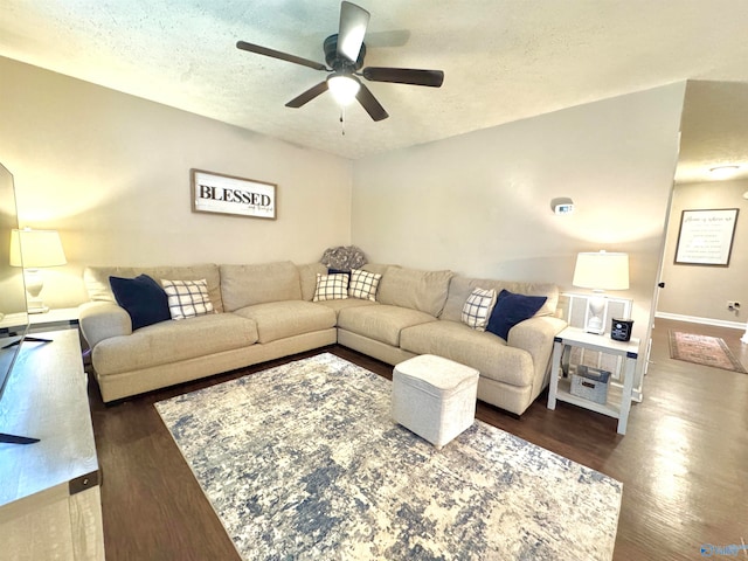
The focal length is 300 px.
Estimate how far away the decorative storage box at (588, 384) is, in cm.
229.3
